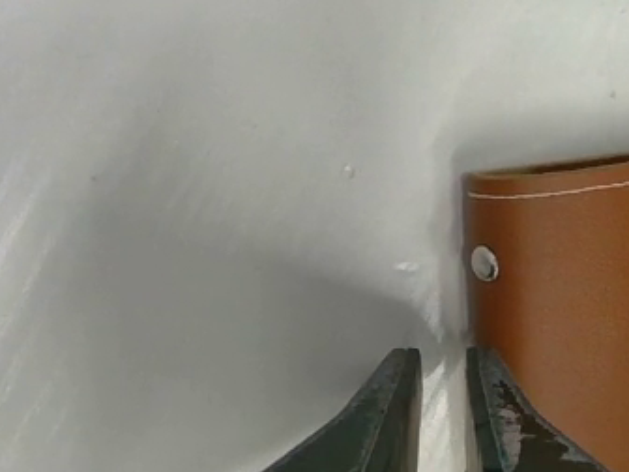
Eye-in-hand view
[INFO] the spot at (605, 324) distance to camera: 0.15 m
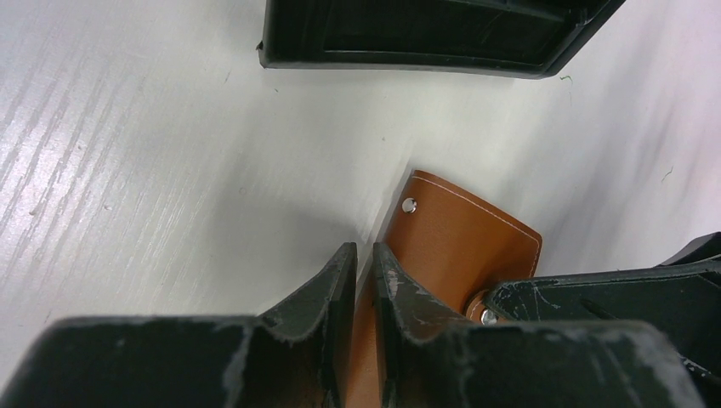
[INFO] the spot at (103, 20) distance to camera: 0.11 m
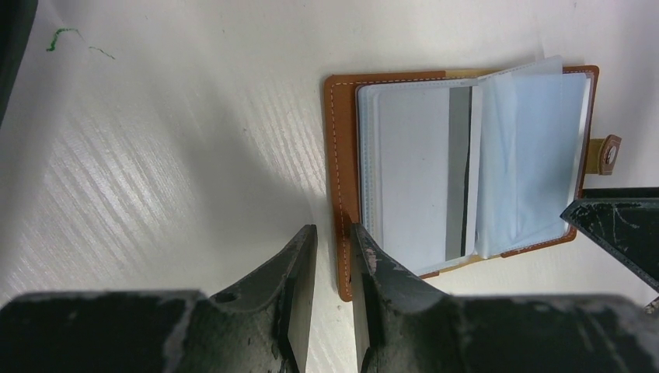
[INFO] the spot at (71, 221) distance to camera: 0.11 m
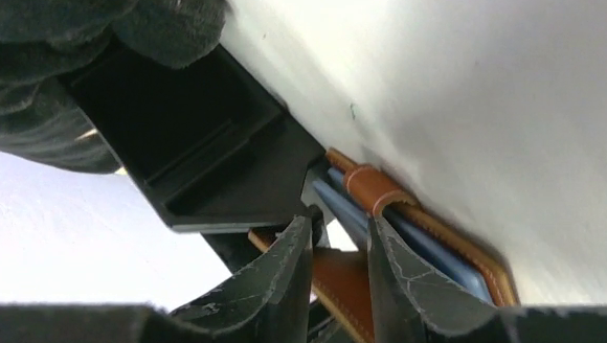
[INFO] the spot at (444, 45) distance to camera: 0.09 m
